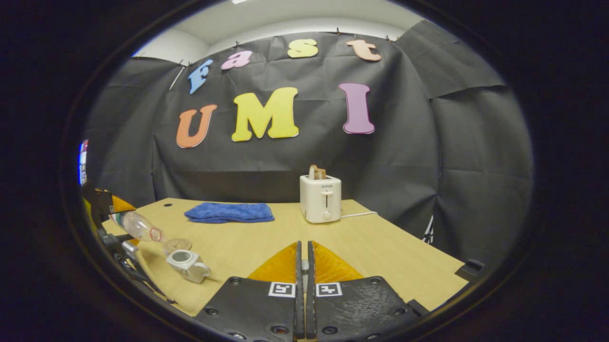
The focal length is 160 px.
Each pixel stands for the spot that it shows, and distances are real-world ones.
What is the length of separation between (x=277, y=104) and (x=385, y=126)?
544 millimetres

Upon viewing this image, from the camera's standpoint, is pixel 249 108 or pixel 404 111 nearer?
pixel 404 111

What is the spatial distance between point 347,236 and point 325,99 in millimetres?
680

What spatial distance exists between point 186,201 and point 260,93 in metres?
0.800

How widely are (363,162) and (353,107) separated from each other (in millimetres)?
296

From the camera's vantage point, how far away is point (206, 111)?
2.330ft

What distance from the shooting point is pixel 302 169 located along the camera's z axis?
712 millimetres

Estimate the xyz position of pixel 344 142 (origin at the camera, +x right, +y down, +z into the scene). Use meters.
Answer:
(0.175, -0.165, 0.669)

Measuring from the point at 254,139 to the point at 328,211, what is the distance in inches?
20.64

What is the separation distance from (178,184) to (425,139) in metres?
1.421

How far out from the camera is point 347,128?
63.9 centimetres

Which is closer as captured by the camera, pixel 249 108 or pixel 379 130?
pixel 379 130

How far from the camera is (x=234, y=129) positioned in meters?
0.711

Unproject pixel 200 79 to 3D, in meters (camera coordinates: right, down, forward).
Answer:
(-0.787, -0.802, 0.698)

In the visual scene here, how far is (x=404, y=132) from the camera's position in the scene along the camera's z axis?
1.908 ft

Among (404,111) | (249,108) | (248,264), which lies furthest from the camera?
(249,108)

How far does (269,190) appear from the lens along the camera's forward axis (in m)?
0.732

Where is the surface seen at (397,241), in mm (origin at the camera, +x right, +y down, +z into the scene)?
(249, 208, 325)

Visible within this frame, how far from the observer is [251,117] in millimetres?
708

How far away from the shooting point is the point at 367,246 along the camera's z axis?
1.077 feet

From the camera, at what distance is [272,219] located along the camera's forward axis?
0.532 m

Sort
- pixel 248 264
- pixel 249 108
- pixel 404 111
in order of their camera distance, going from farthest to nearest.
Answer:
pixel 249 108, pixel 404 111, pixel 248 264
